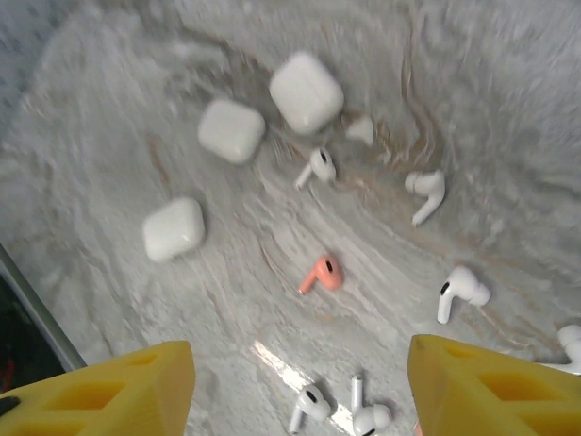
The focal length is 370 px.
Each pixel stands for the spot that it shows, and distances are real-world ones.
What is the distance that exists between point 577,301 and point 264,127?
0.222m

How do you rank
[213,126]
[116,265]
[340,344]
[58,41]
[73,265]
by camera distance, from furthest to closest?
[58,41]
[73,265]
[116,265]
[213,126]
[340,344]

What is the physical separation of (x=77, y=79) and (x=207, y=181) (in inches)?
11.43

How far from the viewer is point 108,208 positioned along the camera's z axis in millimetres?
378

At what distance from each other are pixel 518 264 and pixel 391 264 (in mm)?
67

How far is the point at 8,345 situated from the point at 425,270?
42.1 cm

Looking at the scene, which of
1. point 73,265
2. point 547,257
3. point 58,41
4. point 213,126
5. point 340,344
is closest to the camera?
point 547,257

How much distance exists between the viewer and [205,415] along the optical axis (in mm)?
269

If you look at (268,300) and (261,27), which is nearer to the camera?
(268,300)

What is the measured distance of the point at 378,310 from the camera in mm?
221

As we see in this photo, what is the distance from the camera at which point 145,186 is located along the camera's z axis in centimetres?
35.5

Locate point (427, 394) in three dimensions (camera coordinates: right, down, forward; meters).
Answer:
(0.031, 0.040, 0.082)

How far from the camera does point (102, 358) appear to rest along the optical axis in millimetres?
338

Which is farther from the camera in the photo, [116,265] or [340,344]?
[116,265]

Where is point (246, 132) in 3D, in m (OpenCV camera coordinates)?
(-0.033, -0.065, 0.279)

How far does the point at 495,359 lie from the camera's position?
0.246 feet

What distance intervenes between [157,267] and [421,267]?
0.223 metres

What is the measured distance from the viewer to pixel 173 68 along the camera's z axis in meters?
0.371

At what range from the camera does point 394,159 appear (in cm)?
23.5

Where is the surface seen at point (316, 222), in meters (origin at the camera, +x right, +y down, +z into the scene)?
(0.018, 0.003, 0.254)

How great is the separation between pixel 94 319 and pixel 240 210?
0.192 metres

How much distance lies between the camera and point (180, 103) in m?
0.354

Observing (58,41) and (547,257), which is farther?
(58,41)
